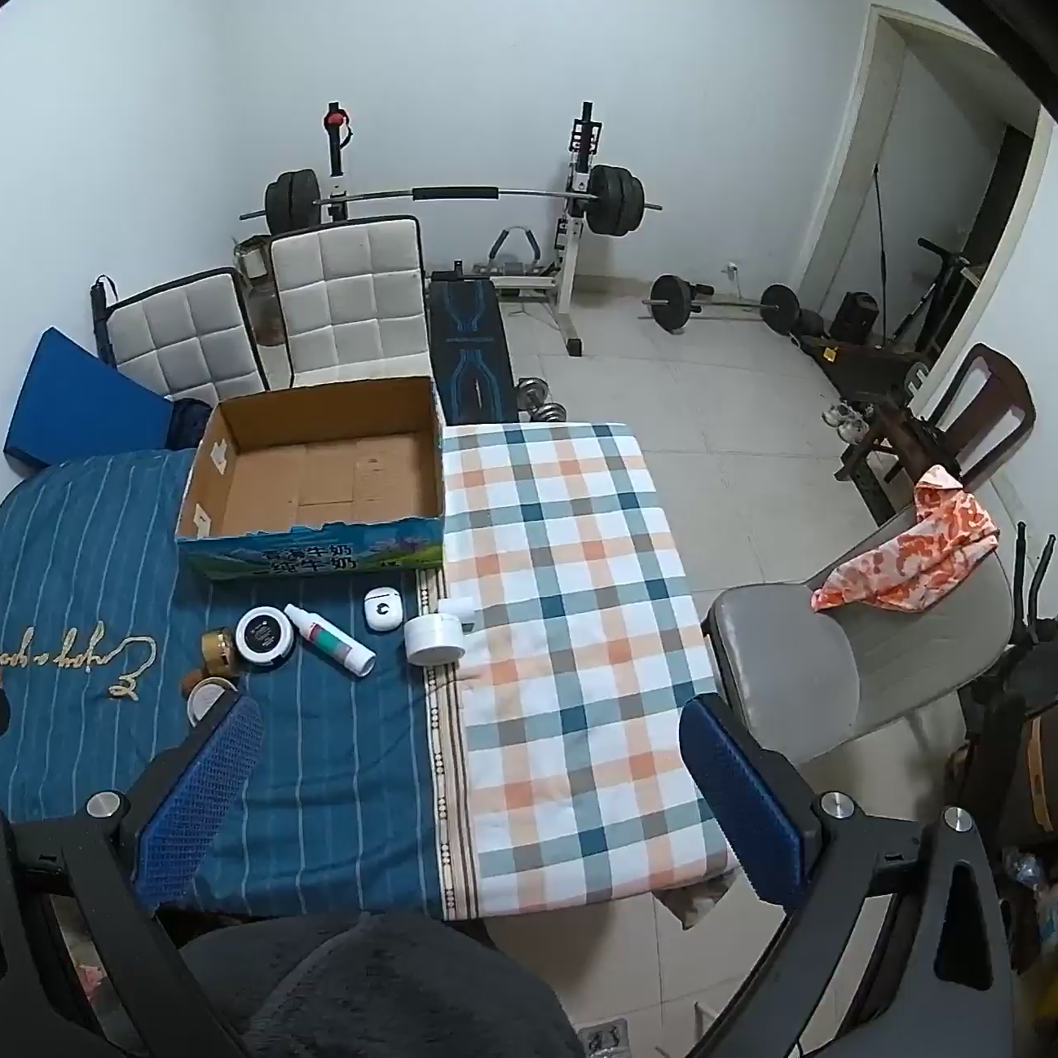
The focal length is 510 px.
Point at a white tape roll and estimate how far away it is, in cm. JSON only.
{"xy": [435, 636], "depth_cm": 54.1}
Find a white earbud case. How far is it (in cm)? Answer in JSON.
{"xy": [383, 606], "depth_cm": 60.2}
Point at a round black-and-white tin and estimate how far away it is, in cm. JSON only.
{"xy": [263, 636], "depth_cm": 57.0}
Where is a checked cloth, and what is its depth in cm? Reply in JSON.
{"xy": [555, 618], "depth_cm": 61.1}
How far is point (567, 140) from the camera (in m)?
1.635
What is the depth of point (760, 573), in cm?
150.3
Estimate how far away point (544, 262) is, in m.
2.119
